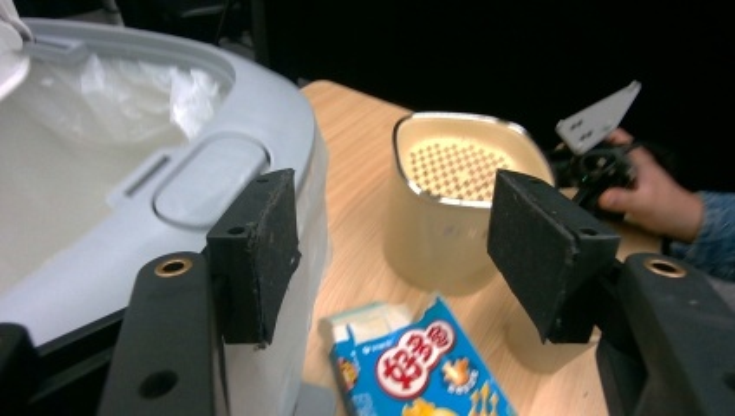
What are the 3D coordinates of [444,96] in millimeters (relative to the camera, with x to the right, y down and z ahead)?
(249, -363, 1217)

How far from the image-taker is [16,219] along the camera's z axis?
221mm

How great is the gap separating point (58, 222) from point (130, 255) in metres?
0.207

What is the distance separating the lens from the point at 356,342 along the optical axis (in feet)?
1.042

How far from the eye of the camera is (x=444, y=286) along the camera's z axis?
0.373 m

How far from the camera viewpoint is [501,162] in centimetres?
38.8

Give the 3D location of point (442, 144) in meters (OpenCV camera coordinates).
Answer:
(0.080, -0.068, 0.401)

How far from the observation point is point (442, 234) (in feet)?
1.067

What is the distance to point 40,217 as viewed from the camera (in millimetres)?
230

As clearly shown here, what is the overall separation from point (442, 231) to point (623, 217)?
30.5 cm

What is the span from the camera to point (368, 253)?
41.8 centimetres

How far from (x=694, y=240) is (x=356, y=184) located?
398 mm

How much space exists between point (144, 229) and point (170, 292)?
36 mm

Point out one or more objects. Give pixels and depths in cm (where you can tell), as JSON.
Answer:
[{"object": "snack box", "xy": [416, 364], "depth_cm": 30.7}, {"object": "canister", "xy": [460, 198]}]

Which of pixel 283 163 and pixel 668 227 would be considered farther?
pixel 668 227

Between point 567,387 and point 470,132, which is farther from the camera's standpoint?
point 470,132

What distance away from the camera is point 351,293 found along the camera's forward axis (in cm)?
37.8

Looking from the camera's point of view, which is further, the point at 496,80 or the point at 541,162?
the point at 496,80
